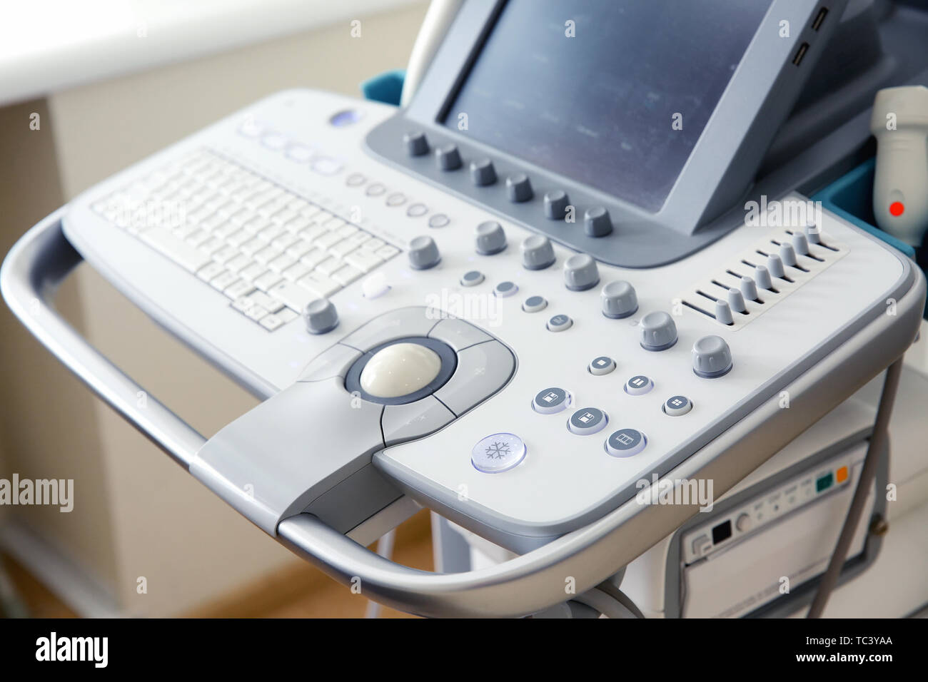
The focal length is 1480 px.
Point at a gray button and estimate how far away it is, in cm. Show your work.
Location: (392, 327)
Opposite edges: (340, 342), (441, 312)
Apparent span = √((441 − 340)² + (342 − 312)²) = 105 px
Real span ≈ 8.3 cm
Distance = focal length × real span ÷ apparent span = 1480 × 8.3 ÷ 105 = 117.0 cm
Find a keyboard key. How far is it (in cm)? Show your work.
Location: (175, 249)
Opposite edges: (143, 232), (204, 265)
Apparent span = √((204 − 143)² + (265 − 232)²) = 69 px
Real span ≈ 6.2 cm
Distance = focal length × real span ÷ apparent span = 1480 × 6.2 ÷ 69 = 133.0 cm
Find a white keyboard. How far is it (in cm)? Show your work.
Location: (246, 237)
Opposite edges: (115, 192), (365, 273)
Apparent span = √((365 − 115)² + (273 − 192)²) = 263 px
Real span ≈ 23.3 cm
Distance = focal length × real span ÷ apparent span = 1480 × 23.3 ÷ 263 = 131.1 cm
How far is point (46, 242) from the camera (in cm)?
141.3
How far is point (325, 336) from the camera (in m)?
1.18
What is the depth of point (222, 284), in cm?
125.6
